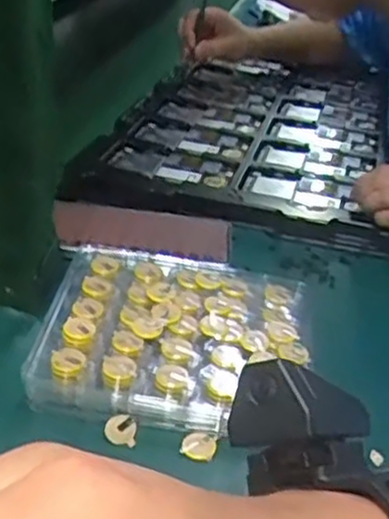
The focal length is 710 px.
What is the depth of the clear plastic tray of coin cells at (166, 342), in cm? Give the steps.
Opposite edges: (44, 320), (311, 363)
Real size ≈ 18.0 cm
Apparent size = √((311 − 44)² + (363 − 320)²) = 270 px
Distance from the camera = focal length × real size / apparent size = 710 × 18.0 / 270 = 47.3 cm
